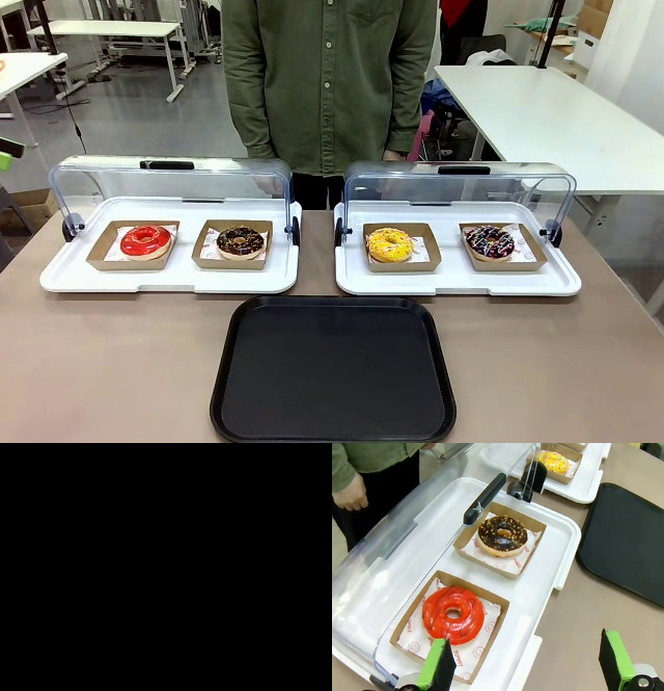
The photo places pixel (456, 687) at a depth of 36.4 centimeters.
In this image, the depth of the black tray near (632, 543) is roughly 58.6 centimeters.
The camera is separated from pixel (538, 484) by 61.8 centimeters.
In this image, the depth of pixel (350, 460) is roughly 57.8 centimeters.
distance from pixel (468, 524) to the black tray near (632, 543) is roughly 45.9 centimeters
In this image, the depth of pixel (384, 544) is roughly 44.4 centimeters.
